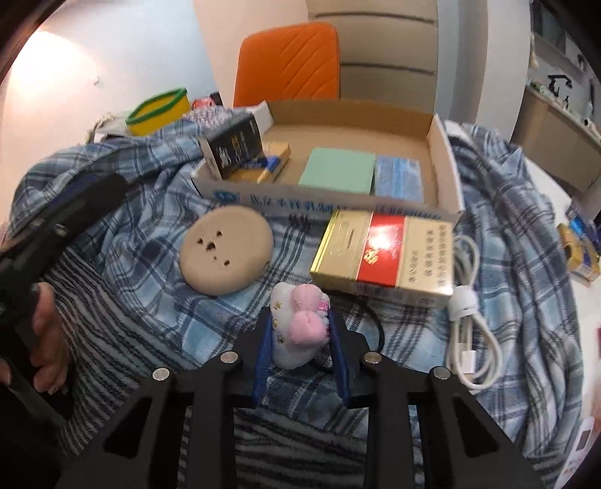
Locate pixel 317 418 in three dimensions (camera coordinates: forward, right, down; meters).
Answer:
(0.108, 0.010, 0.094)

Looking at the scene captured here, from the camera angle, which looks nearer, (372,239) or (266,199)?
(372,239)

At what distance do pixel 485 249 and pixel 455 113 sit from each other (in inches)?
56.02

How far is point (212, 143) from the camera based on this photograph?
18.3cm

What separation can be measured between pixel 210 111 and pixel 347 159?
328mm

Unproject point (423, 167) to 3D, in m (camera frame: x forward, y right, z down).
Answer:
(0.219, 0.138, -0.096)

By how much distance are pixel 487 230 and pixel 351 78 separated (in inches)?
36.98

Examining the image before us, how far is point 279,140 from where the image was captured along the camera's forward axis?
281 mm

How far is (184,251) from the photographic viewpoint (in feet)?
0.577

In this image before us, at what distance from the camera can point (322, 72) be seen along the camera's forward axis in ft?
1.426

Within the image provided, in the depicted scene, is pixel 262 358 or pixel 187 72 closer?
pixel 262 358

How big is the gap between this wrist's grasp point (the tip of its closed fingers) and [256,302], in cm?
4.6

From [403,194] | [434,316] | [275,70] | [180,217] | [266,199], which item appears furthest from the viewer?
[275,70]

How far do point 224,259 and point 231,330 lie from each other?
0.177ft

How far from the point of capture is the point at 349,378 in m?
0.069

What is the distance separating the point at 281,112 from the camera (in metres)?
0.295

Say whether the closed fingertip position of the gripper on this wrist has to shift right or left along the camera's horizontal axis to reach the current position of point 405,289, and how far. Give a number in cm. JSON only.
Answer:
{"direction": "right", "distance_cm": 5.8}

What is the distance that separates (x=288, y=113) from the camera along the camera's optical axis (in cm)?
29.2

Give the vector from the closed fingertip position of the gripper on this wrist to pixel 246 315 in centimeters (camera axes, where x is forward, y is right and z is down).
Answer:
(2.5, -3.8, 0.7)

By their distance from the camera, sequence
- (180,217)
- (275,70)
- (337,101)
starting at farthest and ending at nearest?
(275,70)
(337,101)
(180,217)

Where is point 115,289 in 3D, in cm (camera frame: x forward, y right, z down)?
(17.0, -18.1, 3.5)

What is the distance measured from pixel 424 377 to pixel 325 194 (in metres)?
0.136

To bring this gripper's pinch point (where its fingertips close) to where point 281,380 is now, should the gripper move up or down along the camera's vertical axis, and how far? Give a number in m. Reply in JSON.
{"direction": "down", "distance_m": 0.037}

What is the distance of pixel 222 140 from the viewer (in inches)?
7.52

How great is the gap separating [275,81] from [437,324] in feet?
2.253

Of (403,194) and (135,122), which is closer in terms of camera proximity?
(403,194)

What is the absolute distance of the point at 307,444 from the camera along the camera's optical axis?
0.085 meters
